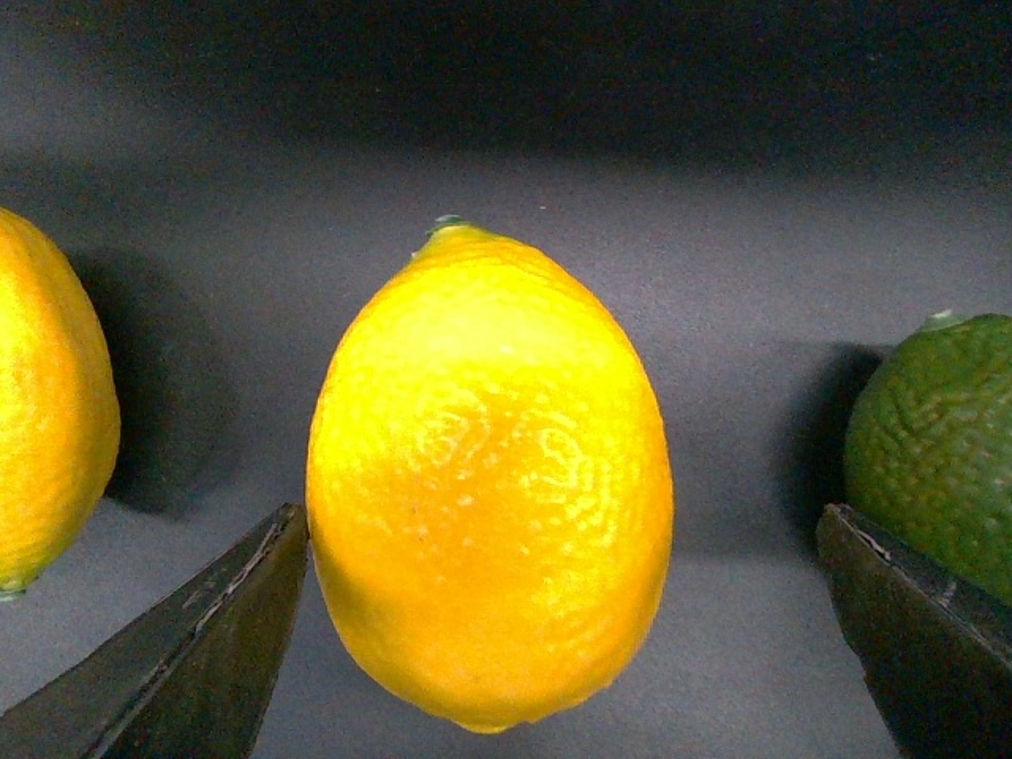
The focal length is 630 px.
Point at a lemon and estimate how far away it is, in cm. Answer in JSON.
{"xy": [490, 489], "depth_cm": 8.5}
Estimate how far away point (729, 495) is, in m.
0.145
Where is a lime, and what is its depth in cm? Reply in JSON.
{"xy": [943, 443], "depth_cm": 10.9}
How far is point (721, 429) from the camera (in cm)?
14.6
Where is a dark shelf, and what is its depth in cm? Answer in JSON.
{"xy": [745, 222], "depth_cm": 14.7}
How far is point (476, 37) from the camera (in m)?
0.148
